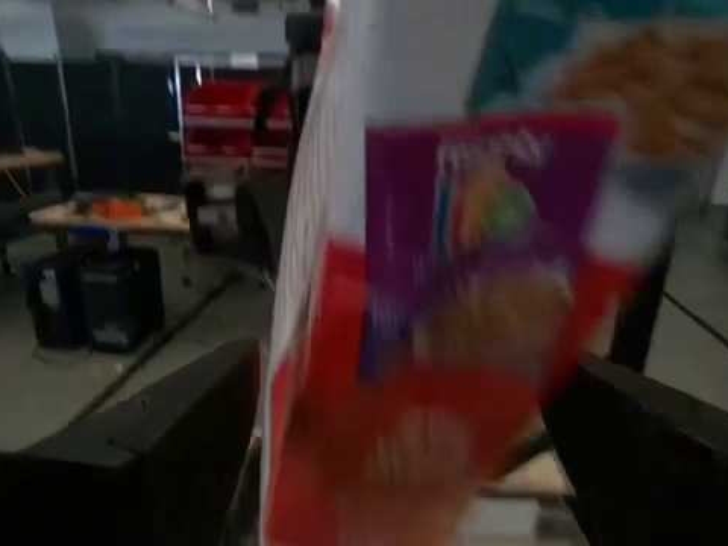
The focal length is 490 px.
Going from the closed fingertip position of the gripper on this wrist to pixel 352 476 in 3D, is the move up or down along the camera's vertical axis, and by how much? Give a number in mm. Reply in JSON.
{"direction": "down", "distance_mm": 20}

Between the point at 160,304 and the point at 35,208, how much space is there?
143.3 cm

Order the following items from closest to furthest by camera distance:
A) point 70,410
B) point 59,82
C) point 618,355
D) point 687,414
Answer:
point 687,414 < point 618,355 < point 70,410 < point 59,82

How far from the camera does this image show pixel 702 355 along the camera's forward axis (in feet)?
10.466

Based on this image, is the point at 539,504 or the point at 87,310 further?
the point at 87,310

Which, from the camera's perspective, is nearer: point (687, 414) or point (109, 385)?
point (687, 414)

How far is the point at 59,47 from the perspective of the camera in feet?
14.927

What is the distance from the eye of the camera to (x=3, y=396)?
2517 millimetres

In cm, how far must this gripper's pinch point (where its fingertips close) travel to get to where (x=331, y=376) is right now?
2.8

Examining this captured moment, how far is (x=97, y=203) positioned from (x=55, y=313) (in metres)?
0.737

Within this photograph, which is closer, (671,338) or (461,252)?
(461,252)

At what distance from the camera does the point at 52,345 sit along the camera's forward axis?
3.019 meters

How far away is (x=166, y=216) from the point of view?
9.839 ft

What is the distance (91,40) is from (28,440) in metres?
3.925

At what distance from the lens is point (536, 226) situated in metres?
0.074

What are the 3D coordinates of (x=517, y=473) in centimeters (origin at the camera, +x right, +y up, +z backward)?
(23.7, -30.9, -75.1)

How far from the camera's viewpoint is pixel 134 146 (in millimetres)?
4517

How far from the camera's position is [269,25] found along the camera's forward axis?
4.770m

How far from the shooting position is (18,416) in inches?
93.51

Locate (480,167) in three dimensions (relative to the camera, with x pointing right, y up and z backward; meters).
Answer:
(0.016, 0.015, -0.069)

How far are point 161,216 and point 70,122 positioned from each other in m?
2.293

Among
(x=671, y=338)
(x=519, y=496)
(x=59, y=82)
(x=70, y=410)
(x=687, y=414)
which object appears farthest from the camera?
(x=59, y=82)

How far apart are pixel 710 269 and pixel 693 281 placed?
549mm

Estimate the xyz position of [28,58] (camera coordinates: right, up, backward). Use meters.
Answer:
(-3.081, 1.970, -4.464)

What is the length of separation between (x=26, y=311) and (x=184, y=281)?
44.14 inches

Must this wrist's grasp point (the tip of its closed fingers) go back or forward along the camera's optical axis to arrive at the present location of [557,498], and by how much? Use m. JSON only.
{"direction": "forward", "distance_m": 0.614}

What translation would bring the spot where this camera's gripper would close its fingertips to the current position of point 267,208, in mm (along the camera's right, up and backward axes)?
(-66, 58, -180)
